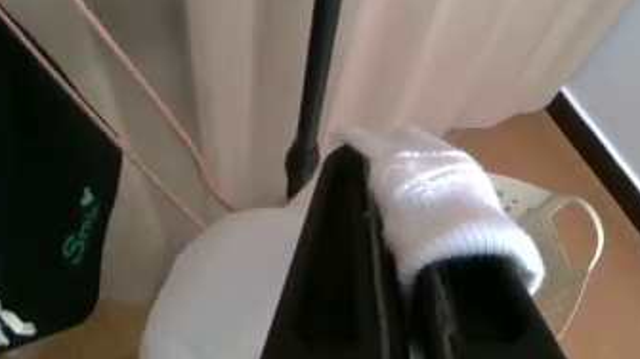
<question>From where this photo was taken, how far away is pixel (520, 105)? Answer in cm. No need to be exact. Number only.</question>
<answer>164</answer>
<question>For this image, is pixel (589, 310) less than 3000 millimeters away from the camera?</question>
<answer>Yes</answer>
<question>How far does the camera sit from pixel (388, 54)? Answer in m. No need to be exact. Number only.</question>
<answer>1.07</answer>
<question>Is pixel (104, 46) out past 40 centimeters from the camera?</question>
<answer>Yes</answer>
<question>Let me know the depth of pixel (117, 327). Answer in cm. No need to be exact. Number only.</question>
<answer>136</answer>
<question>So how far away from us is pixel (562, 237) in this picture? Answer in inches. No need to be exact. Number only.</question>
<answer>49</answer>
